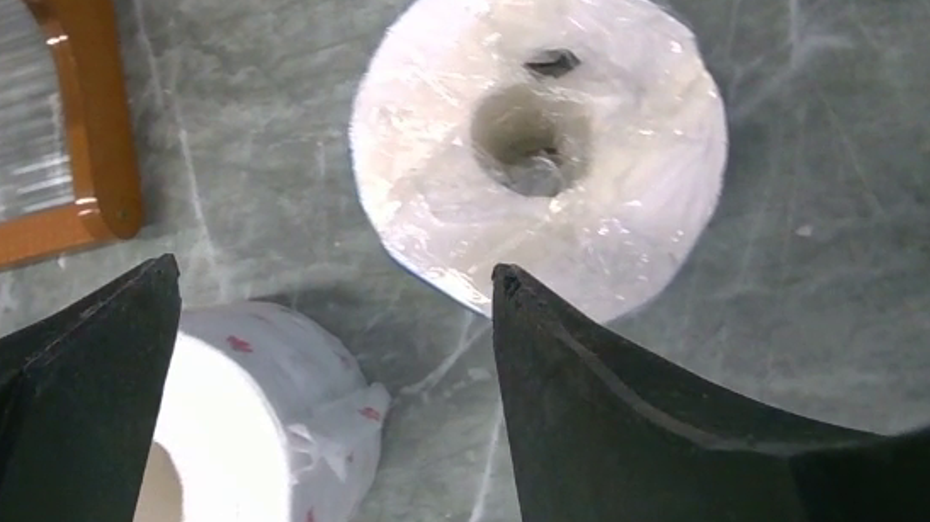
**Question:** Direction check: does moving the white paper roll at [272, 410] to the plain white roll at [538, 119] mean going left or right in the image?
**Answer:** right

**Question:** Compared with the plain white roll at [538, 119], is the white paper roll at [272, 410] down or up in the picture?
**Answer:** down

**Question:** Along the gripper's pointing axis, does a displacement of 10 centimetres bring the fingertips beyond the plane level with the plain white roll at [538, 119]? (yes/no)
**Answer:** yes

